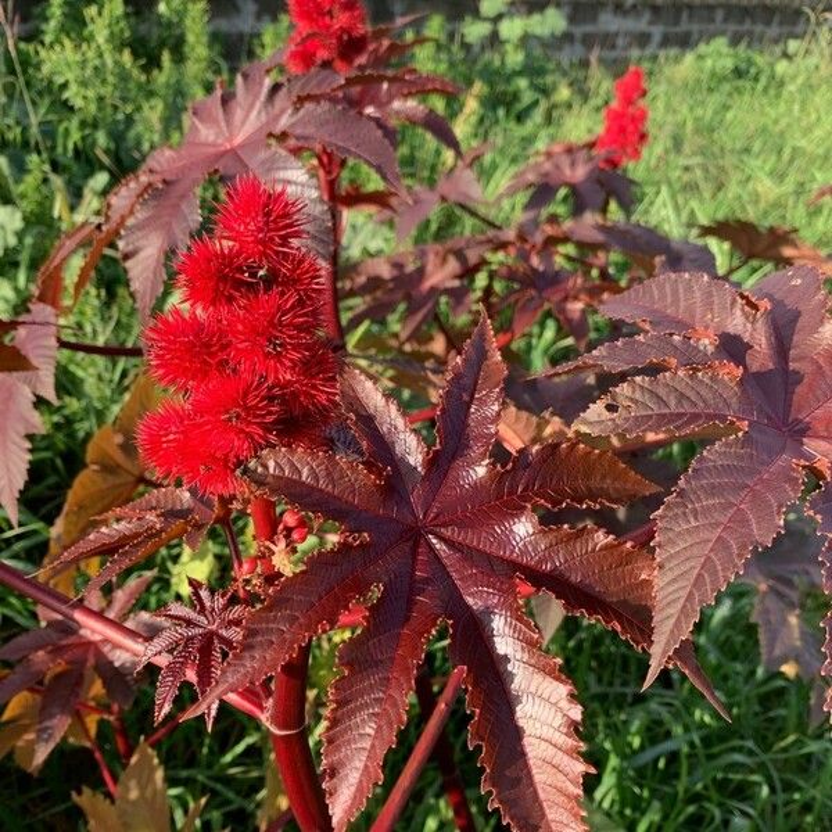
**For my lab report, what is the width of the palmate leaf at column 452, row 580 in meters? A rough figure will do. Number only.**
0.23

**What's the camera's distance to the palmate leaf at column 452, row 580 in meters? A rough figure will do. Number only.**
0.69

